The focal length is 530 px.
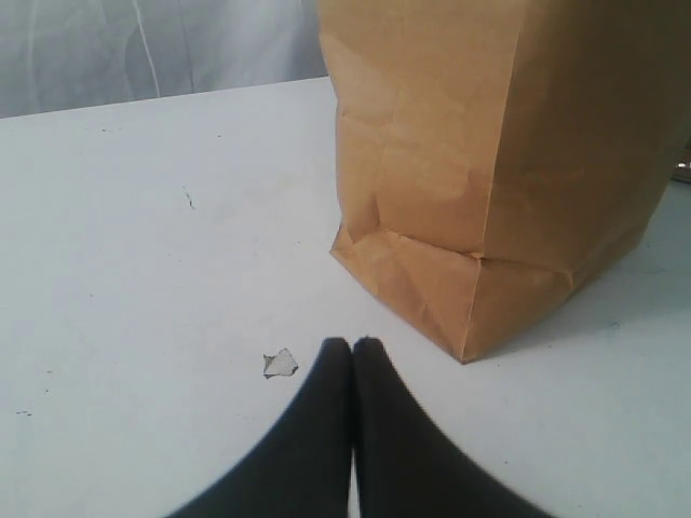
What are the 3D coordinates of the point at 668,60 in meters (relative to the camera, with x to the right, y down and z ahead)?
(0.146, -0.078, 0.241)

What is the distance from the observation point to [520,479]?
0.26 meters

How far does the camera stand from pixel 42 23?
0.62m

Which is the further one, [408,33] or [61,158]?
[61,158]

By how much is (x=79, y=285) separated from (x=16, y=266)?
0.06 m

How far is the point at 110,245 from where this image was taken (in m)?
0.41

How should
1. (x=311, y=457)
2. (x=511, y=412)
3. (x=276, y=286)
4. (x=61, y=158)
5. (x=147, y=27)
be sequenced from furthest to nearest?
1. (x=147, y=27)
2. (x=61, y=158)
3. (x=276, y=286)
4. (x=511, y=412)
5. (x=311, y=457)

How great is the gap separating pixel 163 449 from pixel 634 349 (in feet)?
0.93

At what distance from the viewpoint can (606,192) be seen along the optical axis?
0.922ft

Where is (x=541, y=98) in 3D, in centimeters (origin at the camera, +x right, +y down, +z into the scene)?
(8.5, -5.8, 23.0)

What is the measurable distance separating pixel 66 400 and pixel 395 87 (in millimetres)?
241

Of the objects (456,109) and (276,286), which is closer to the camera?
(456,109)

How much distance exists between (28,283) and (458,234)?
0.952ft

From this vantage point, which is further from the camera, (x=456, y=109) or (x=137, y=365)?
(x=137, y=365)

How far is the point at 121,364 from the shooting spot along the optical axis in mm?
311

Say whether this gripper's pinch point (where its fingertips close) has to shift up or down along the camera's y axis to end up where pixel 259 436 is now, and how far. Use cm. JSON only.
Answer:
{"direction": "down", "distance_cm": 7.2}

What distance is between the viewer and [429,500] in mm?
62

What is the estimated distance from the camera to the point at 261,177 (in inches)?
19.72

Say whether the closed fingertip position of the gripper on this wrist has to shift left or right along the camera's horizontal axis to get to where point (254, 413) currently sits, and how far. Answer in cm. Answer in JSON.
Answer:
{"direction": "left", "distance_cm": 4.9}

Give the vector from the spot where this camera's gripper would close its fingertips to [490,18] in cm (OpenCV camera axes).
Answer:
(5.8, -12.0, 10.0)

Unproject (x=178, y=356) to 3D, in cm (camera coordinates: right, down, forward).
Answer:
(-9.8, 7.2, 31.6)

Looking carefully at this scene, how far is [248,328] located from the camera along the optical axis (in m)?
0.34

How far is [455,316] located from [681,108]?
6.25 inches

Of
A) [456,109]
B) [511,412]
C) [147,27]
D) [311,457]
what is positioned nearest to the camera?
[311,457]

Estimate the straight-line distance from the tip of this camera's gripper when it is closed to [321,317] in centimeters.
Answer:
23.0

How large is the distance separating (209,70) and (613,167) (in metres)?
0.58

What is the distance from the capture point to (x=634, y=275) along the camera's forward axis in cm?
39.6
